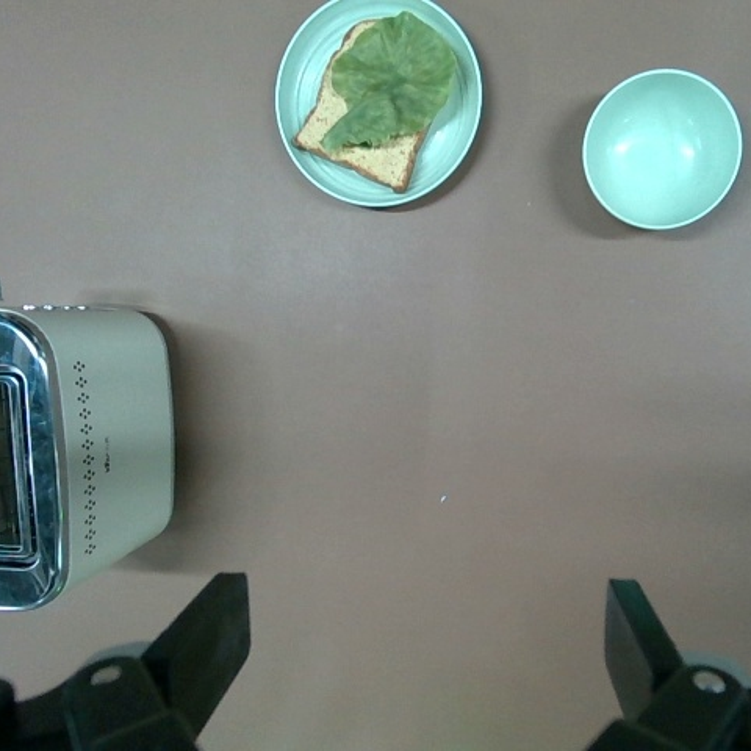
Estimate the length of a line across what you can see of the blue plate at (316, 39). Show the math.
True size ~ 19.7 cm
Edge pixels: (276, 103), (481, 103)
Size in pixels = 481 - 276 = 205 px
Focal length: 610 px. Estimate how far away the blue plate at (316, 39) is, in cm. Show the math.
Distance from the camera = focal length * true size / size in pixels = 610 * 19.7 / 205 = 58.6 cm
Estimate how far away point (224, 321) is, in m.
0.630
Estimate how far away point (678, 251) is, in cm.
58.2
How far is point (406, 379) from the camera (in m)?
0.620
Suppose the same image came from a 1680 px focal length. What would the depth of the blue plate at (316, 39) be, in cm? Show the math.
Distance from the camera = focal length * true size / size in pixels = 1680 * 19.7 / 205 = 161.4 cm
